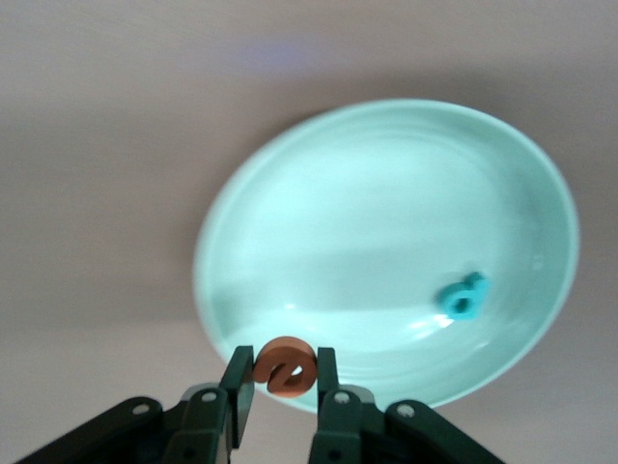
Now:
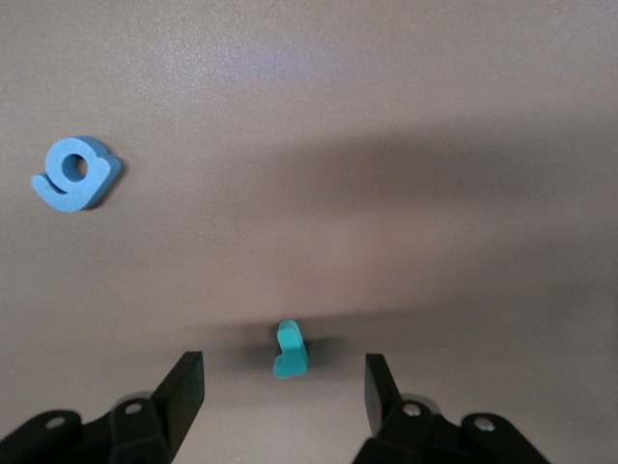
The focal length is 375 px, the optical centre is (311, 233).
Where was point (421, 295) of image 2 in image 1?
[14, 249]
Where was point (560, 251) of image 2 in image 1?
[108, 221]
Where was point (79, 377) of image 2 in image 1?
out of view
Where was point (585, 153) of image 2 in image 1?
[99, 148]
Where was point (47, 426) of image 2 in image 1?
on the gripper
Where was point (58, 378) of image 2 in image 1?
out of view
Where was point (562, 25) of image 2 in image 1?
[42, 47]
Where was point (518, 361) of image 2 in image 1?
[108, 300]
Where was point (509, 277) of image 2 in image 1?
[77, 239]
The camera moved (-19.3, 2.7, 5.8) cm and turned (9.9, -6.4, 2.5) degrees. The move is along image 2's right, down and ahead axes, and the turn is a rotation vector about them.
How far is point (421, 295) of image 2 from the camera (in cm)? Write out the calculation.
In image 1: (14, 249)
Lens distortion: small
Without the rotation = (14, 249) rotated by (-9.9, 6.4, -2.5) degrees = (73, 323)
Parallax in x = 73 - 421 = -348 px
Pixels from centre = 73 - 311 = -238 px
Depth = (focal length * move right - pixels from centre * move ahead) / parallax = (375 * (-19.3) - (-238) * 5.8) / (-348) = (-7237.5 - (-1380.4)) / (-348) = -5857.1 / (-348) = 16.8 cm
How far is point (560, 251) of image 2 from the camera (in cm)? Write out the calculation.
In image 1: (108, 221)
Lens distortion: small
Without the rotation = (108, 221) rotated by (-9.9, 6.4, -2.5) degrees = (159, 293)
Parallax in x = 159 - 560 = -401 px
Pixels from centre = 159 - 311 = -152 px
Depth = (focal length * move right - pixels from centre * move ahead) / parallax = (375 * (-19.3) - (-152) * 5.8) / (-401) = (-7237.5 - (-881.6)) / (-401) = -6355.9 / (-401) = 15.9 cm
